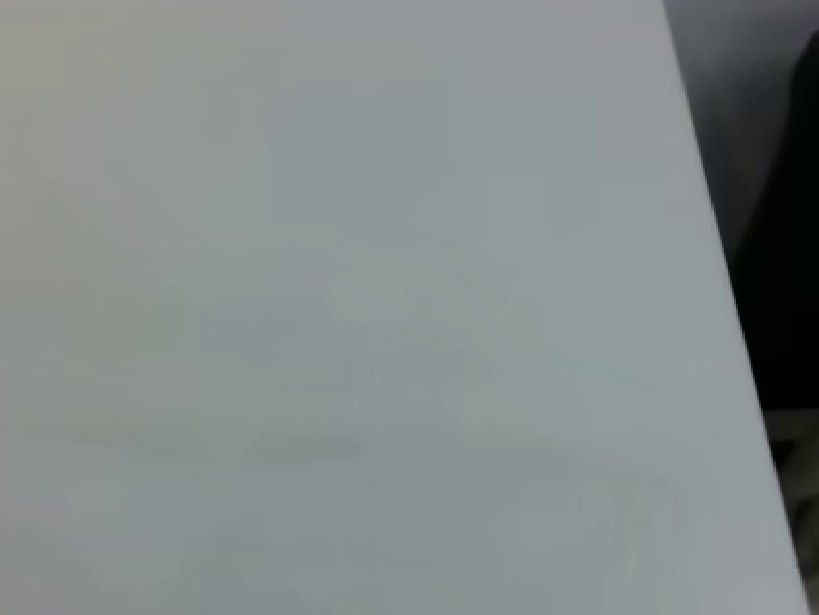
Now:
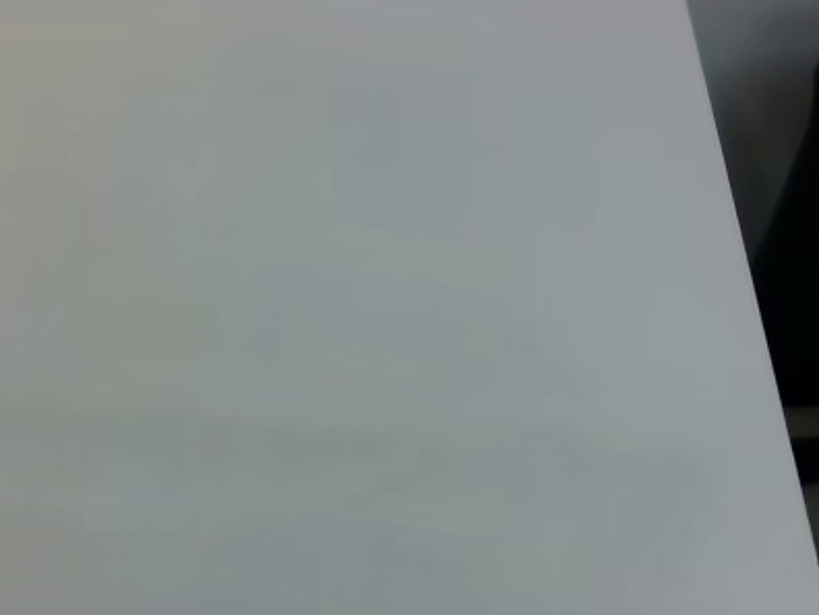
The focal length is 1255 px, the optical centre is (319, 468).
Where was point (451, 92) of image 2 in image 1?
[431, 96]
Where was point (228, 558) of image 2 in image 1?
[210, 563]
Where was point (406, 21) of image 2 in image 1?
[386, 25]
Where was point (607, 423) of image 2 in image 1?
[587, 426]
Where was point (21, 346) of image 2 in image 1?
[1, 351]
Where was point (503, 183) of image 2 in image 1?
[483, 187]
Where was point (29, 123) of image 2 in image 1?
[9, 127]
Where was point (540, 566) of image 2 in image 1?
[521, 569]
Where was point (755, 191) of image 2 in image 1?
[734, 194]
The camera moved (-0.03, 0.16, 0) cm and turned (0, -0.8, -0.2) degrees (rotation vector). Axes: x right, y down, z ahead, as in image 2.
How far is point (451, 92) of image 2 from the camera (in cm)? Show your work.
In image 1: (431, 96)
Lens distortion: small
Corrected for the turn = (431, 96) rotated by (0, 0.8, 0.2) degrees = (450, 96)
Parallax in y = 96 - 92 = 4 px, too small to triangulate
Estimated depth: about 61.8 cm
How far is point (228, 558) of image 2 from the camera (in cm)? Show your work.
In image 1: (210, 563)
Lens distortion: small
Corrected for the turn = (210, 563) rotated by (0, 0.8, 0.2) degrees = (227, 563)
Parallax in y = 563 - 558 = 5 px, too small to triangulate
Estimated depth: about 47.7 cm
